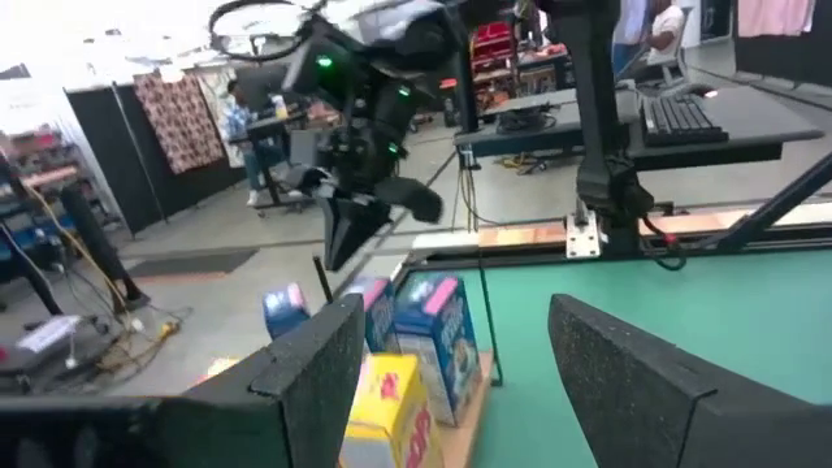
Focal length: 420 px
- Along the approach direction, how far must the gripper still advance to reach the blue cereal box @ <432, 320>, in centimetres? Format: JSON
- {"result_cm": 20.6}
- For alignment with the blue cereal box @ <432, 320>, how should the TCP move across and up or down in its own frame, in centimetres? Format: JSON Use signs: + is right and up.
- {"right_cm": -0.1, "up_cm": -12.7}
